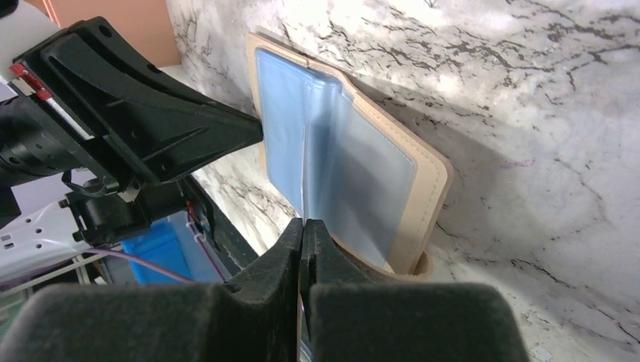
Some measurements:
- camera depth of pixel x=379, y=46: 13.3 cm
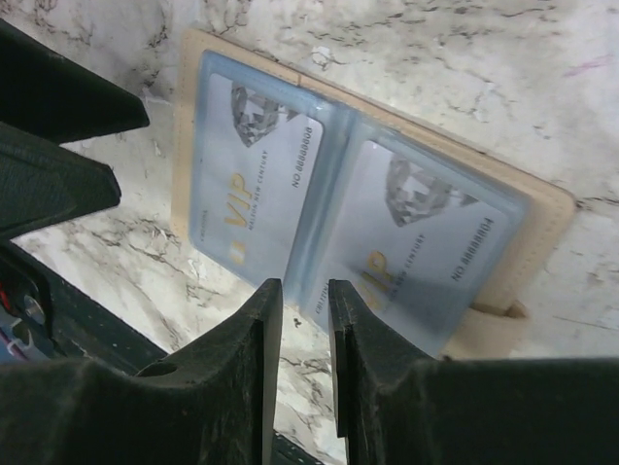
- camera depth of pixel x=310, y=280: 18.0 cm
